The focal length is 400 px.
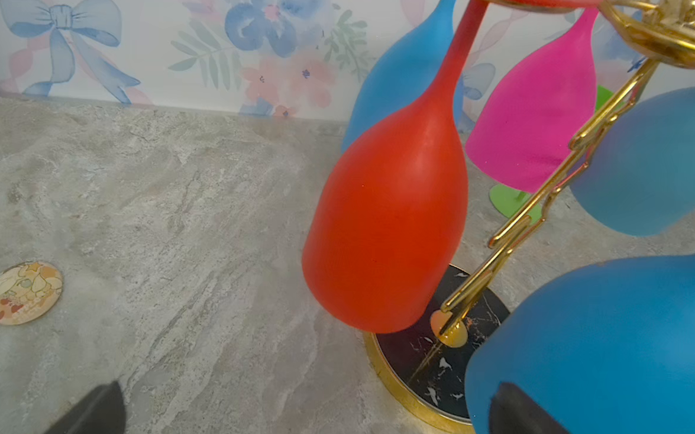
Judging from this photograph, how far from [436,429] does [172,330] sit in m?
0.235

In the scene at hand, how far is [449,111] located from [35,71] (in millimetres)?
587

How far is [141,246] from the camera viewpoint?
38.6 centimetres

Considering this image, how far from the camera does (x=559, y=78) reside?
309mm

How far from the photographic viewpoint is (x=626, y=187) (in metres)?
0.318

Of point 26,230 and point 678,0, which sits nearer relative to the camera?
point 678,0

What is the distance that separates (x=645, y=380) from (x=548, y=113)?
21.2cm

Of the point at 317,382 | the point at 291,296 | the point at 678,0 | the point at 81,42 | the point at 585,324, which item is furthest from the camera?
the point at 81,42

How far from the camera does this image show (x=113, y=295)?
346mm

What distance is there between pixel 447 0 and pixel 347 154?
5.31 inches

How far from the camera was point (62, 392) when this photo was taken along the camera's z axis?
289mm

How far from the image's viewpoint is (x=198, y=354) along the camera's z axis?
0.335 m

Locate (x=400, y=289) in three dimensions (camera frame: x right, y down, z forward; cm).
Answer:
(2.5, 3.3, 21.0)

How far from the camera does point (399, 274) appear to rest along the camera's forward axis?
0.669 ft

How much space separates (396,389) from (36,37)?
1.909ft

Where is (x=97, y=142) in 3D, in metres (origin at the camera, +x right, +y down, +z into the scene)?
(-0.314, -0.087, 0.461)

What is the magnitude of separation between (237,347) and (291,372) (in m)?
0.051

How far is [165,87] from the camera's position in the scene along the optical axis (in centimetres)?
54.9

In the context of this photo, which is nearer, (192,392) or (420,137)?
(420,137)

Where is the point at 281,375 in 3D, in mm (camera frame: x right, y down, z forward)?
(-58, 123, 344)

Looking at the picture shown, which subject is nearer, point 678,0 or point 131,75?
point 678,0

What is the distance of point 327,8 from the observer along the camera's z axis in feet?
1.737

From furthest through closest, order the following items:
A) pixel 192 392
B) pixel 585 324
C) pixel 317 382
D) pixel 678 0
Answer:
pixel 317 382
pixel 192 392
pixel 678 0
pixel 585 324
